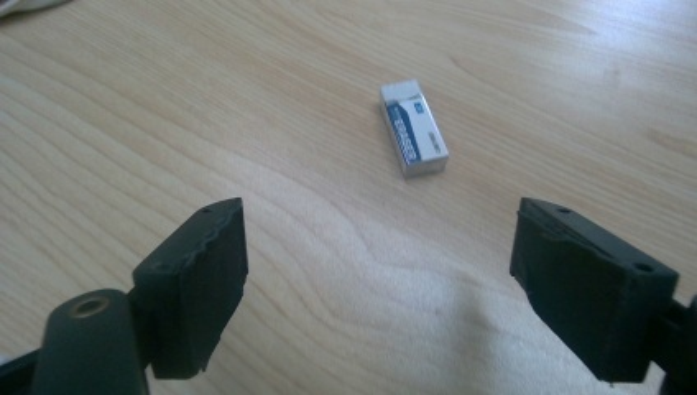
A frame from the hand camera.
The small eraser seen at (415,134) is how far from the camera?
147 mm
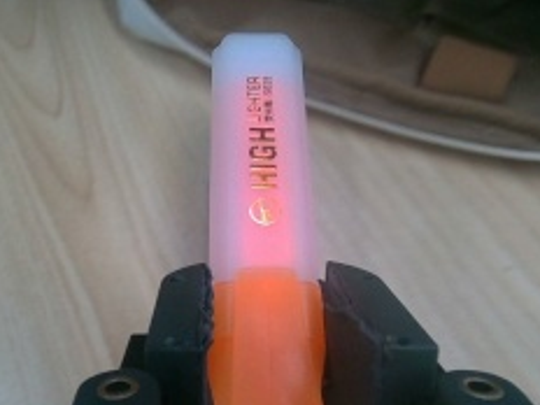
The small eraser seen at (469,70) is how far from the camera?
167 mm
